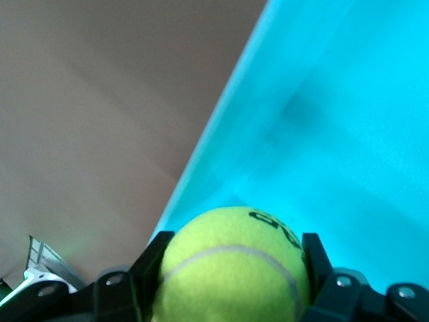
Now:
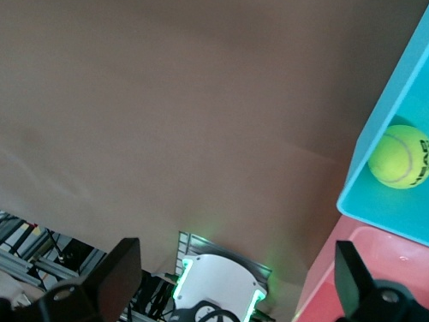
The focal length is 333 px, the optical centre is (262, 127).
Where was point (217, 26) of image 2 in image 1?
out of view
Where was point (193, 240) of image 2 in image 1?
[45, 250]
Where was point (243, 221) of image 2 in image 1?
[98, 246]
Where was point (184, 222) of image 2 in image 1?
[36, 226]
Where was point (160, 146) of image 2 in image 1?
[16, 121]
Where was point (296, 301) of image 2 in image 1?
out of view
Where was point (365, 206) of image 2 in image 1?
hidden
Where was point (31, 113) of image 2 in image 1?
out of view
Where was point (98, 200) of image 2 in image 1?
out of view
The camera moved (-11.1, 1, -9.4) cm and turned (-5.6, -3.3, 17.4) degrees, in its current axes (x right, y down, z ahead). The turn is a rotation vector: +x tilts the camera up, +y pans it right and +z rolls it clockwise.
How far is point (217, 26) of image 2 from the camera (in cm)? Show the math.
Match in image 1: out of view, so can't triangulate
Estimated depth ~ 35.7 cm
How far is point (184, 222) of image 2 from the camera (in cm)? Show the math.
Match in image 1: (36, 226)
Lens distortion: small
Without the rotation = (36, 226) rotated by (5.6, 3.3, -17.4) degrees = (101, 245)
Parallax in x = 101 - 184 = -83 px
Pixels from centre = 101 - 262 = -161 px
Depth = (focal length * move right - pixels from centre * move ahead) / parallax = (333 * (-11.1) - (-161) * (-9.4)) / (-83) = (-3696.3 - 1513.4) / (-83) = -5209.7 / (-83) = 62.8 cm
